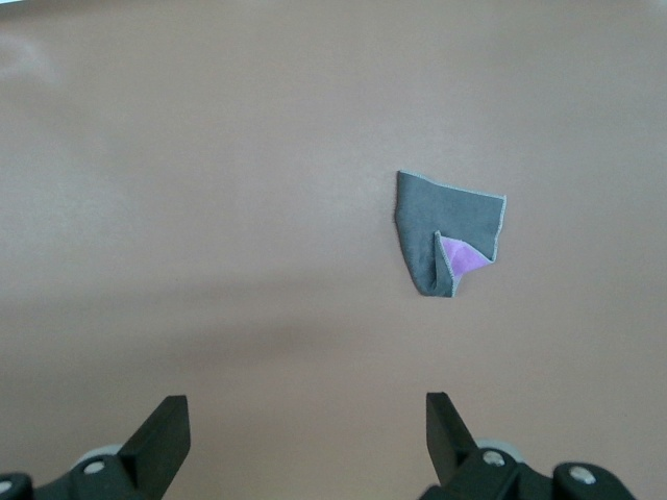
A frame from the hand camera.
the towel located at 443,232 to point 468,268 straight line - 7.0 cm
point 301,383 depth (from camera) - 68.1 cm
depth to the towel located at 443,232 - 65.2 cm
